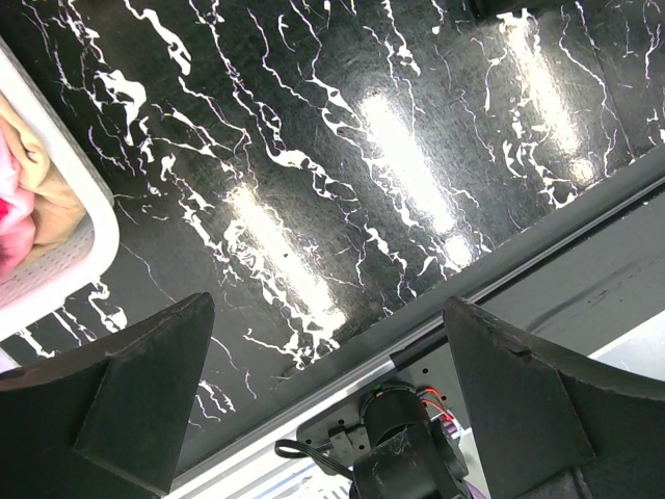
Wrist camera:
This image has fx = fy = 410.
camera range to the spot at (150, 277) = 363 mm
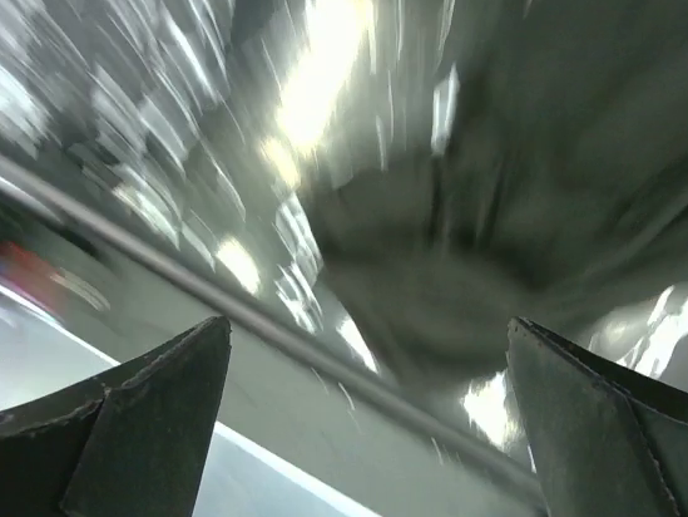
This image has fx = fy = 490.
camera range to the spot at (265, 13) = 265 mm
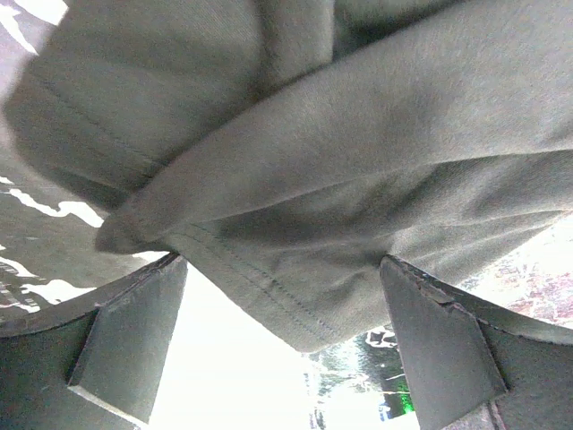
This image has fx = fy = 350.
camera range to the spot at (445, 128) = 93 mm
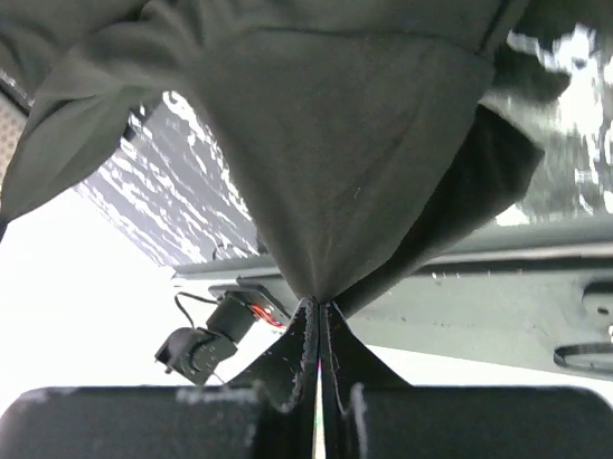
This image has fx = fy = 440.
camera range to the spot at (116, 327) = 868 mm
